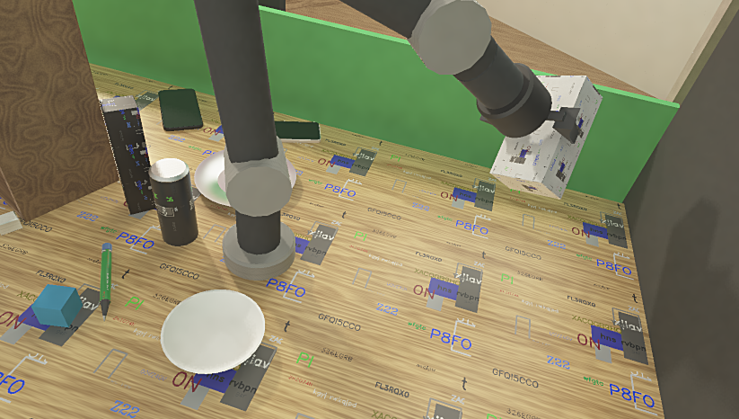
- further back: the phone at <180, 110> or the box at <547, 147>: the phone
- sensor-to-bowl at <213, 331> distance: 64.5 cm
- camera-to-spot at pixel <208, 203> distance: 83.4 cm
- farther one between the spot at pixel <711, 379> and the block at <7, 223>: the block at <7, 223>
